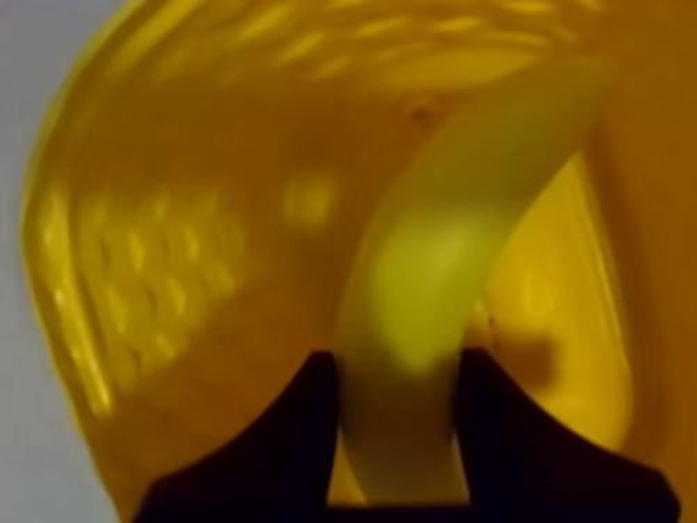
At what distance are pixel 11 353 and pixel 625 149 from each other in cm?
33.0

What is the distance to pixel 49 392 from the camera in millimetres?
267

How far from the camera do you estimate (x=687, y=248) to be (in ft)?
0.505

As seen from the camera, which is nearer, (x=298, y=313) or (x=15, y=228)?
(x=298, y=313)

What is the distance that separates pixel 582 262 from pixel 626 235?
2.1cm

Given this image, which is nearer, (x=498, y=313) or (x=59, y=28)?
(x=498, y=313)

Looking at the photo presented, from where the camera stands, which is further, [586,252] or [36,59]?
[36,59]

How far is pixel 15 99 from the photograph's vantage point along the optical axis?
25.4cm

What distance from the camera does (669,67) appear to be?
128mm

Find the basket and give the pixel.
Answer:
(145,251)

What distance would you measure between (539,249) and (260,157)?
108 millimetres

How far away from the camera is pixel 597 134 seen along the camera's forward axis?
172mm

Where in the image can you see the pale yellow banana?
(444, 266)

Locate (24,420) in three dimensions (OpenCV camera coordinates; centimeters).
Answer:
(-20.1, 9.6, 27.7)

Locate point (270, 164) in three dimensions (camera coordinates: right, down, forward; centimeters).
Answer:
(-2.9, -3.5, 19.3)

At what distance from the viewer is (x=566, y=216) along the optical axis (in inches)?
7.45

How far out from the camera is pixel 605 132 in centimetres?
17.0

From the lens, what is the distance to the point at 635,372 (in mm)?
192

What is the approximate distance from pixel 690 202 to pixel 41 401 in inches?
13.00
